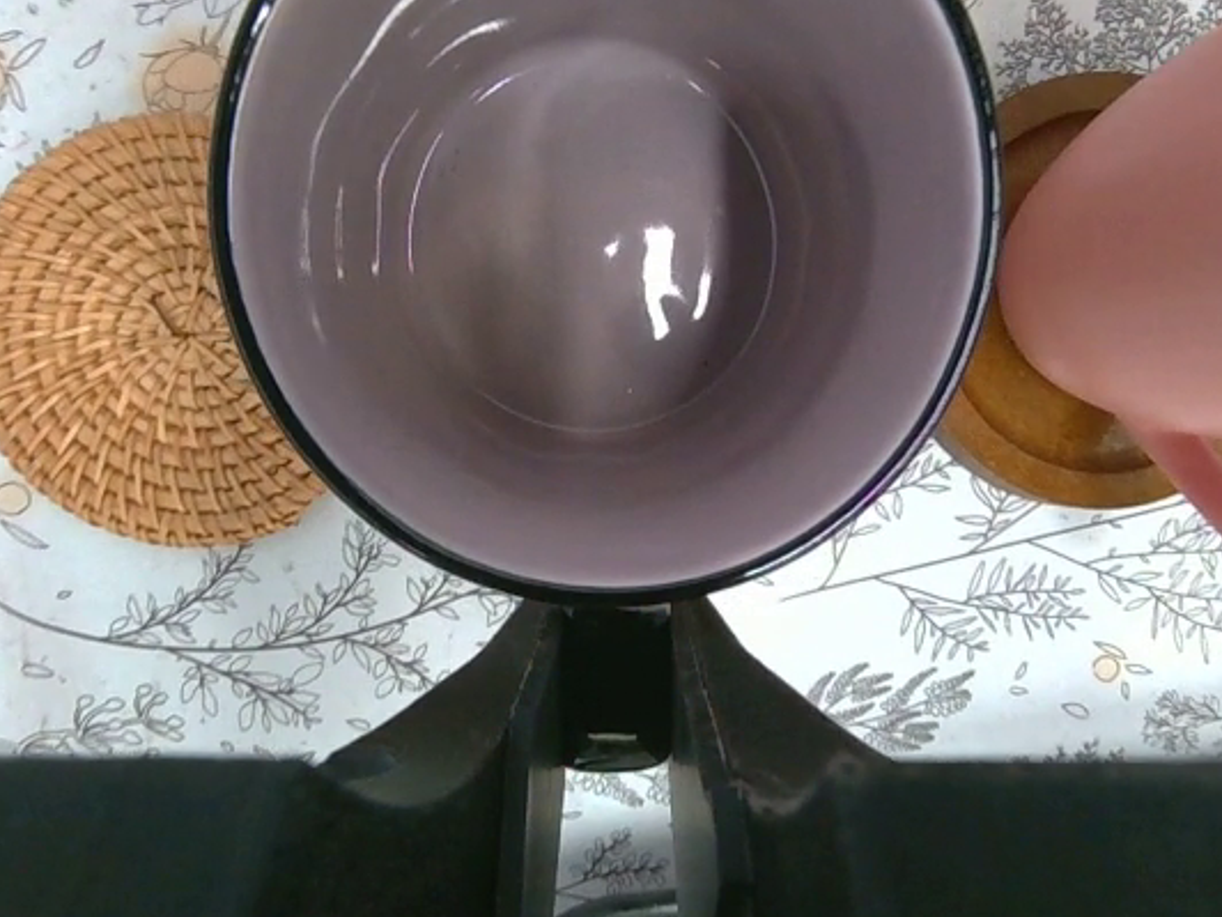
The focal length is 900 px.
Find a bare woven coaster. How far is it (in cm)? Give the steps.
Position in the image: (106, 375)
Opposite edges: (56, 149), (176, 543)
Apparent size = √((176 - 56)² + (543 - 149)²) = 412 px
Physical size ≈ 9.3 cm
Depth = focal length · physical size / apparent size = 900 · 9.3 / 412 = 20.3 cm
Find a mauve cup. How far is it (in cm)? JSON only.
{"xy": [605, 210], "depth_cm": 12.7}
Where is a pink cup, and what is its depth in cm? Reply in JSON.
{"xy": [1181, 283], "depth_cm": 14.5}
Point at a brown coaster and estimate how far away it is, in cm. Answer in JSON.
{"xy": [1014, 428], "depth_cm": 22.4}
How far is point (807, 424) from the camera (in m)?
0.116
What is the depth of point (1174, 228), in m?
0.143
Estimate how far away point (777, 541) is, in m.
0.105
